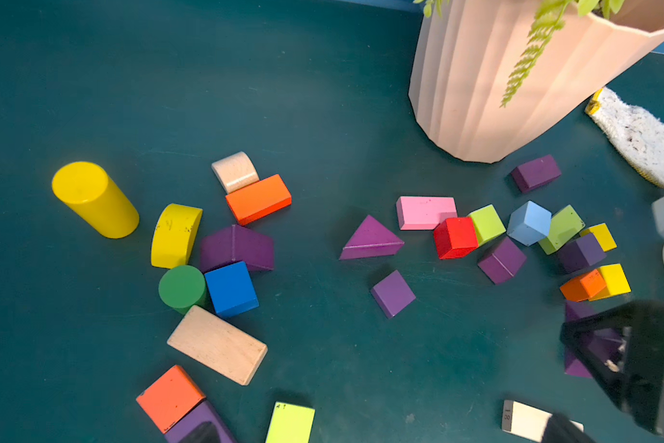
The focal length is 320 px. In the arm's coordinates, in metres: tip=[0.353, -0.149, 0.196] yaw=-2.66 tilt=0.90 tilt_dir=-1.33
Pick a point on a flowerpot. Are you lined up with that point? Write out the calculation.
Flowerpot: pixel (473, 40)
Spot straight below the gripper: (313, 402)
Error right in the image ≈ 0.091 m
Error up in the image ≈ 0.241 m
Image right, in the arm's axes = (cos(yaw), sin(yaw)) = (cos(-2.66), sin(-2.66)) = (-0.886, -0.463)
Image up, in the arm's axes = (-sin(yaw), cos(yaw)) = (0.463, -0.886)
Move = error right · image right + error up · image up = 0.091 · (-0.886, -0.463) + 0.241 · (0.463, -0.886) = (0.031, -0.256) m
Goal = tip + move = (0.353, -0.149) + (0.031, -0.256) = (0.384, -0.405) m
Length of the move = √(0.031² + (-0.256)²) = 0.258 m
Lined up (within 0.02 m)? 0.258 ≥ 0.02, so no
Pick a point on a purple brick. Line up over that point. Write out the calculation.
Purple brick: pixel (506, 257)
Spot straight below the gripper: (313, 402)
Error right in the image ≈ 0.171 m
Error up in the image ≈ 0.117 m
Image right, in the arm's axes = (cos(yaw), sin(yaw)) = (cos(-2.66), sin(-2.66)) = (-0.886, -0.463)
Image up, in the arm's axes = (-sin(yaw), cos(yaw)) = (0.463, -0.886)
Move = error right · image right + error up · image up = 0.171 · (-0.886, -0.463) + 0.117 · (0.463, -0.886) = (-0.097, -0.183) m
Goal = tip + move = (0.353, -0.149) + (-0.097, -0.183) = (0.256, -0.332) m
Length of the move = √((-0.097)² + (-0.183)²) = 0.207 m
Lined up to begin with (within 0.02 m)? 0.207 ≥ 0.02, so no
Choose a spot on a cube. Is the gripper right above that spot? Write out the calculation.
Cube: pixel (528, 223)
Spot straight below the gripper: (313, 402)
Error right in the image ≈ 0.202 m
Error up in the image ≈ 0.154 m
Image right, in the arm's axes = (cos(yaw), sin(yaw)) = (cos(-2.66), sin(-2.66)) = (-0.886, -0.463)
Image up, in the arm's axes = (-sin(yaw), cos(yaw)) = (0.463, -0.886)
Move = error right · image right + error up · image up = 0.202 · (-0.886, -0.463) + 0.154 · (0.463, -0.886) = (-0.108, -0.230) m
Goal = tip + move = (0.353, -0.149) + (-0.108, -0.230) = (0.245, -0.379) m
Length of the move = √((-0.108)² + (-0.230)²) = 0.254 m
Lined up (within 0.02 m)? 0.254 ≥ 0.02, so no
